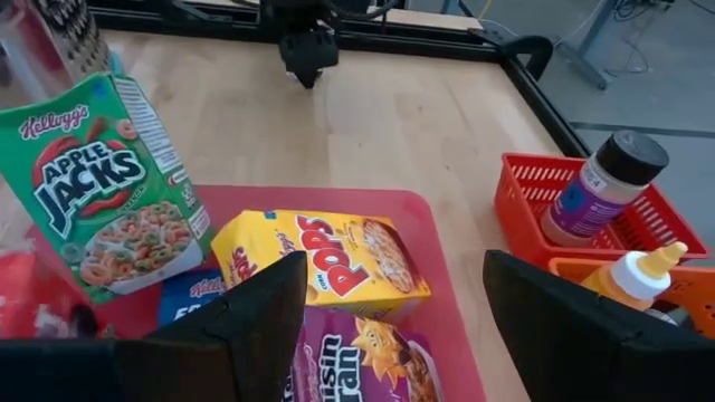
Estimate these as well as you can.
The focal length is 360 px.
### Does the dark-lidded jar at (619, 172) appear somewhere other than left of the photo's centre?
yes

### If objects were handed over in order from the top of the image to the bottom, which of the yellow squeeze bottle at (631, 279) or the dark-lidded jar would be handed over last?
the yellow squeeze bottle

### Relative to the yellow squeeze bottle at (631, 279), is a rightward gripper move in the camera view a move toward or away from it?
toward

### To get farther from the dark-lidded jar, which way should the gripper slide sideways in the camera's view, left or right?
left

